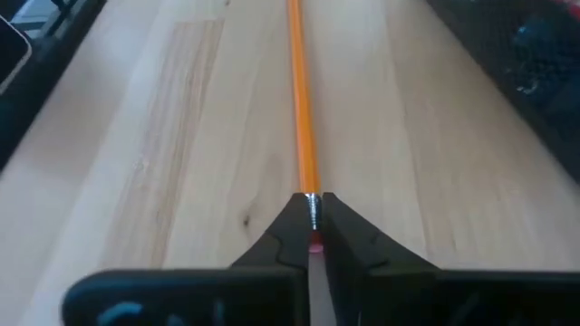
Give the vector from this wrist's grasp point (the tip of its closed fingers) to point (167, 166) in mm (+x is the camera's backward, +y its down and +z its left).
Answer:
(-33, -17, 70)

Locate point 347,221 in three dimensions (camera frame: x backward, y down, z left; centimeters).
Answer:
(-8.2, 1.6, -1.6)

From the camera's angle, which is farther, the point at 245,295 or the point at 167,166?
the point at 167,166

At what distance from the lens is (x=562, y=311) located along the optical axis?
3.6cm

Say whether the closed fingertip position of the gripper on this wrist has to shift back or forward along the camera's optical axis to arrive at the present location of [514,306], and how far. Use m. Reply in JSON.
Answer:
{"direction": "back", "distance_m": 0.074}

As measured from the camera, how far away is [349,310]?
0.244 feet

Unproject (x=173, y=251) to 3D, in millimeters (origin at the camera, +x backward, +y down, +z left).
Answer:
(-124, 37, 49)

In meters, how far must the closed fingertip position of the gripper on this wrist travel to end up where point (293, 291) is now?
0.08

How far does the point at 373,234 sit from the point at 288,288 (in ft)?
0.15

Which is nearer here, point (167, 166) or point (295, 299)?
point (295, 299)

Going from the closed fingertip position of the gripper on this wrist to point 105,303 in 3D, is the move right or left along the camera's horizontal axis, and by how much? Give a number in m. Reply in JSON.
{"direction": "left", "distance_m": 0.032}

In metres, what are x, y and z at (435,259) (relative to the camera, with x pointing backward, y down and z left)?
(-0.112, 0.037, -0.056)

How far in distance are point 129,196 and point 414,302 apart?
13.2 centimetres

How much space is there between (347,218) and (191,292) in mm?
58

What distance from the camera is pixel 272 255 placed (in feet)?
0.20

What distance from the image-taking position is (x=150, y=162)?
0.474ft

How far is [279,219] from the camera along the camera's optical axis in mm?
82

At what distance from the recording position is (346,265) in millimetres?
75

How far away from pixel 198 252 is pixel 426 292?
0.331 ft

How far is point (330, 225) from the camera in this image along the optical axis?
0.09 meters

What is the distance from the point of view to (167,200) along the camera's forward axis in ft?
0.44

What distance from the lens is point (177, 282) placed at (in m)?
0.03

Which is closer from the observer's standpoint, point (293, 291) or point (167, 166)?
point (293, 291)
